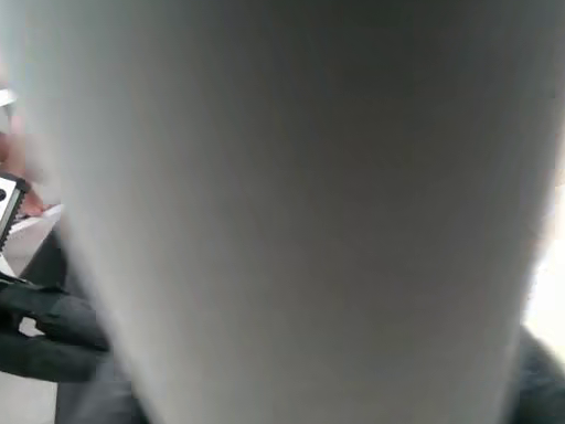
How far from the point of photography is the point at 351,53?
38 millimetres

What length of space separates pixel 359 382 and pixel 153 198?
0.03m

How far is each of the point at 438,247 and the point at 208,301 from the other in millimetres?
26

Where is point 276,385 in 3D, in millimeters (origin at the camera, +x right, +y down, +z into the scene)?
(-1, 22, 56)

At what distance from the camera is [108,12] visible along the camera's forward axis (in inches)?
1.53

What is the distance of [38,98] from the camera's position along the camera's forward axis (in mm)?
45

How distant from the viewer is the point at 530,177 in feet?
0.15

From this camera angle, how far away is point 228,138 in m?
0.04

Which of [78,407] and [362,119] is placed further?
[78,407]

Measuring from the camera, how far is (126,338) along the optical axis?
0.06 meters

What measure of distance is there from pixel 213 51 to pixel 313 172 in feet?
0.05

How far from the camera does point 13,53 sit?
0.138 feet

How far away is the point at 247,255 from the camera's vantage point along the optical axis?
0.05 meters

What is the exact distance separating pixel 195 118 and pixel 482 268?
3.5cm

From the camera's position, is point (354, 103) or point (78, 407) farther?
point (78, 407)

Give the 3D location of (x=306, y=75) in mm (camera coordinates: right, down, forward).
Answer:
(2, -12, 39)

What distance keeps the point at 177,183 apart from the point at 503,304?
4.1 centimetres

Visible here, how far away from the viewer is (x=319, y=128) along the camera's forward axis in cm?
4.1

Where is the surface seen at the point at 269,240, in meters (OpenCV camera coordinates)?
(-0.001, 0.003, 0.046)
